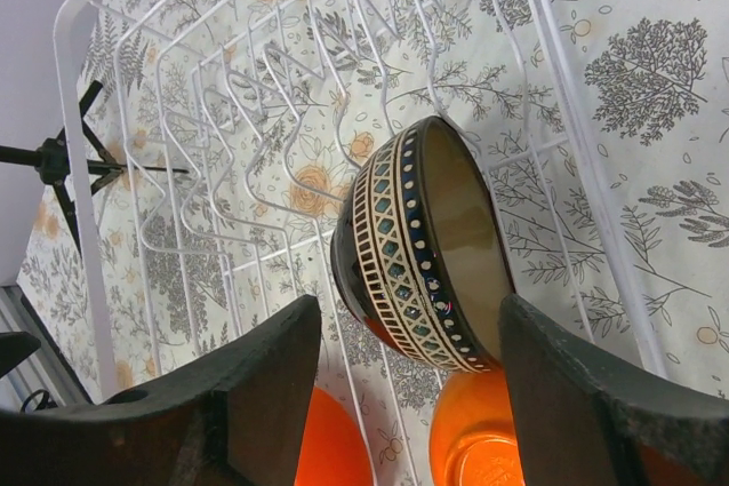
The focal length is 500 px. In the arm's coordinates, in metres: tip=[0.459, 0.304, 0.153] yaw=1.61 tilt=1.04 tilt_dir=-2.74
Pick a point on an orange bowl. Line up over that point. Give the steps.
Orange bowl: at (334, 481)
Where the gripper would land: (445, 299)
Error right in the image ≈ -0.110 m
Error up in the image ≈ -0.110 m
Image right, in the arm's axes = (cos(yaw), sin(yaw)) = (cos(1.61), sin(1.61)) = (-0.039, 0.999)
Image up, in the arm's axes = (-sin(yaw), cos(yaw)) = (-0.999, -0.039)
Move = error right × image right + error up × image up = -0.110 × (-0.039, 0.999) + (-0.110) × (-0.999, -0.039) = (0.114, -0.106) m
Target = tip + move = (0.459, 0.304) + (0.114, -0.106) = (0.573, 0.198) m
Length of the move = √(0.114² + (-0.106)²) = 0.156 m
Lined up before moving (within 0.02 m)? 0.156 ≥ 0.02, so no
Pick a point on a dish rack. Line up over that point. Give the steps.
Dish rack: at (254, 73)
Where the gripper would land: (445, 299)
Error right in the image ≈ -0.229 m
Error up in the image ≈ 0.168 m
Image right, in the arm's axes = (cos(yaw), sin(yaw)) = (cos(1.61), sin(1.61)) = (-0.039, 0.999)
Image up, in the arm's axes = (-sin(yaw), cos(yaw)) = (-0.999, -0.039)
Move = error right × image right + error up × image up = -0.229 × (-0.039, 0.999) + 0.168 × (-0.999, -0.039) = (-0.159, -0.235) m
Target = tip + move = (0.459, 0.304) + (-0.159, -0.235) = (0.300, 0.069) m
Length of the move = √((-0.159)² + (-0.235)²) = 0.284 m
Lined up before moving (within 0.02 m)? 0.284 ≥ 0.02, so no
